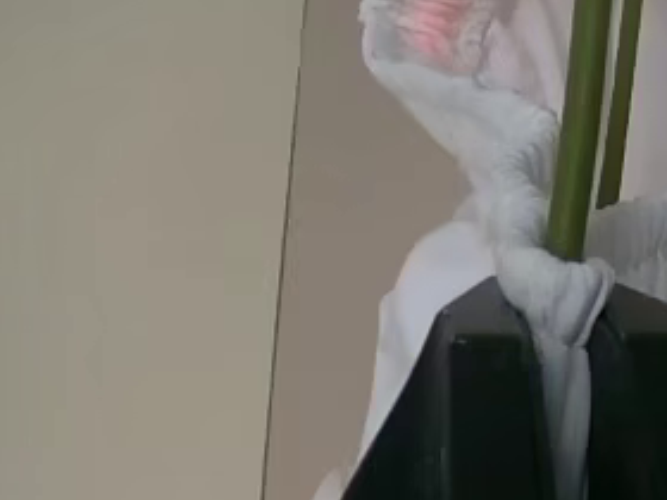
> What's the camera's distance to pixel (470, 410), in centimetres?
6.8
> What's the camera's distance to pixel (649, 260), in centimetres?
9.4
> What's the camera's distance to pixel (296, 375), in centimetres?
33.5
> What's the camera's distance to pixel (186, 286), in centimetres?
39.0
